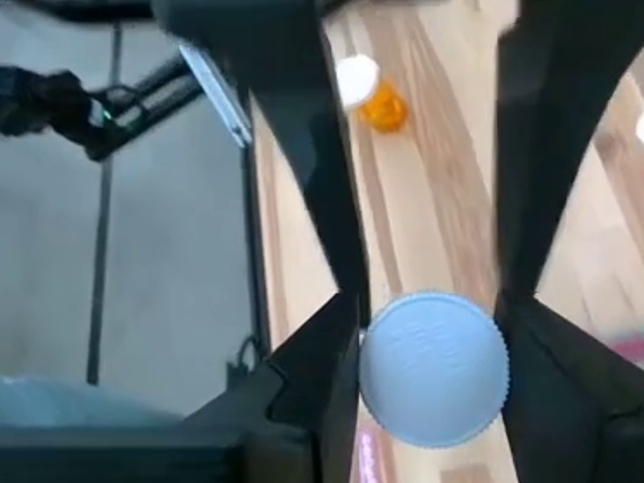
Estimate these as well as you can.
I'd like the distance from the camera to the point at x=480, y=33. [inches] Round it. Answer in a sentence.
The camera sees the point at x=480, y=33 at a depth of 19 inches.
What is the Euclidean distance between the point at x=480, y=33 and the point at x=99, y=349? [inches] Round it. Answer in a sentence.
Taking depth into account, the point at x=480, y=33 and the point at x=99, y=349 are 77 inches apart.
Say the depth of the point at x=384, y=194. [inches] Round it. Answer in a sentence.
The point at x=384, y=194 has a depth from the camera of 20 inches.
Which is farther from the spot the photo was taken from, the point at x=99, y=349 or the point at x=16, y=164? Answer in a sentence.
Between the point at x=99, y=349 and the point at x=16, y=164, the one lying at greater depth is the point at x=16, y=164.
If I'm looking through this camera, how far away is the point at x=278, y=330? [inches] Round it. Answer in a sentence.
The camera is separated from the point at x=278, y=330 by 21 inches.
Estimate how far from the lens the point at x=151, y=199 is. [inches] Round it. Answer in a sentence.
Seen from the camera, the point at x=151, y=199 lies at a depth of 87 inches.
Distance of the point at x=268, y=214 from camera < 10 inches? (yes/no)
No
